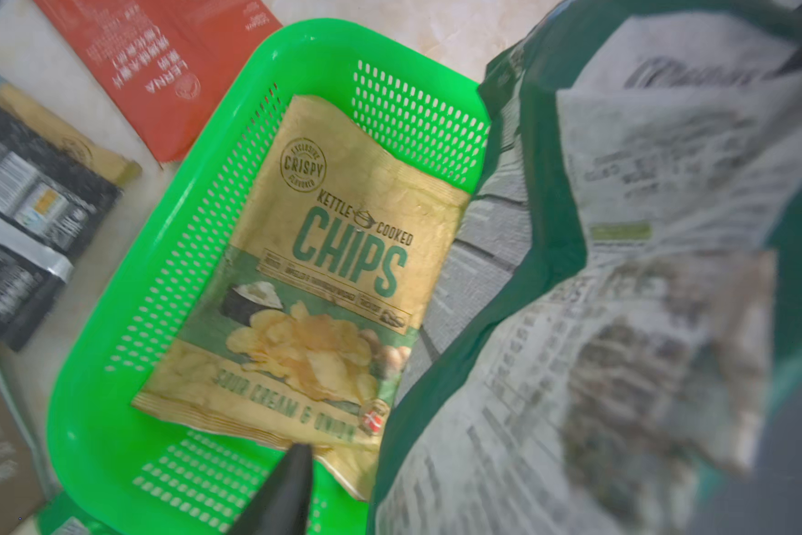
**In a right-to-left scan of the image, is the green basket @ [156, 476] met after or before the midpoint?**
after

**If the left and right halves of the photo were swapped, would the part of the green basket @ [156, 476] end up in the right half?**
yes

